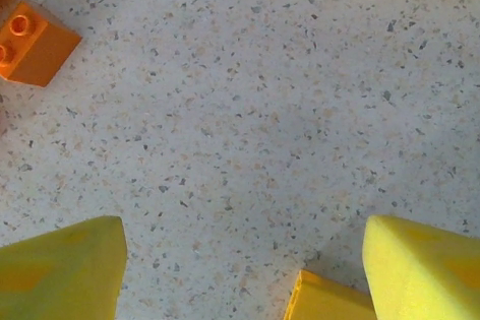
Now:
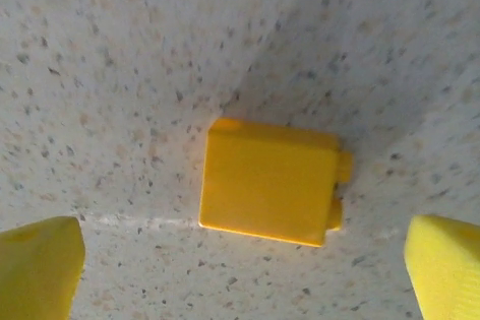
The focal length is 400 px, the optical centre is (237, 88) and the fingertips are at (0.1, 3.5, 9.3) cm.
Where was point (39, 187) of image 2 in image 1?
[141, 291]
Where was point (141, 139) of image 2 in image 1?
[237, 272]
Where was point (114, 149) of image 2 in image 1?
[213, 275]
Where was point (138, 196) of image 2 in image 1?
[222, 318]
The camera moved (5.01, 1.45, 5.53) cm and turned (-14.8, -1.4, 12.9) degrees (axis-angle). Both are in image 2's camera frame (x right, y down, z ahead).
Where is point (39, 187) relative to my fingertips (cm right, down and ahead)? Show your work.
In image 1: (141, 291)
Lens distortion: small
Without the rotation = (141, 291) rotated by (14.8, 1.4, -12.9) degrees = (192, 187)
Shift in x = 192 - 39 = 153 px
Pixels from centre = 192 - 237 = -45 px
Depth = (focal length * move right - pixels from centre * move ahead) / shift = (400 * 5.01 - (-45) * 5.53) / 153 = (2004 - (-248.85)) / 153 = 2252.85 / 153 = 14.7 cm
Right of the camera = (x - centre x) * depth / focal length = (39 - 237) * 14.7 / 400 = -7.3 cm
Down from the camera = (y - centre y) * depth / focal length = (187 - 88) * 14.7 / 400 = 3.6 cm
Offset = (right, down, depth) - fingertips = (-7.3, 3.6, 14.7) - (0.1, 3.5, 9.3) = (-7.4, 0.1, 5.4) cm
Would the fingertips close on that exact spot? no
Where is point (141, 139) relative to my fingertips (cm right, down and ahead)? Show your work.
In image 1: (237, 272)
Lens distortion: small
Without the rotation = (237, 272) rotated by (14.8, 1.4, -12.9) degrees = (273, 154)
Shift in x = 273 - 141 = 132 px
Pixels from centre = 273 - 237 = 36 px
Depth = (focal length * move right - pixels from centre * move ahead) / shift = (400 * 5.01 - 36 * 5.53) / 132 = (2004 - 199.08) / 132 = 1804.92 / 132 = 13.7 cm
Right of the camera = (x - centre x) * depth / focal length = (141 - 237) * 13.7 / 400 = -3.3 cm
Down from the camera = (y - centre y) * depth / focal length = (139 - 88) * 13.7 / 400 = 1.7 cm
Offset = (right, down, depth) - fingertips = (-3.3, 1.7, 13.7) - (0.1, 3.5, 9.3) = (-3.4, -1.8, 4.4) cm
Would the fingertips close on that exact spot? no
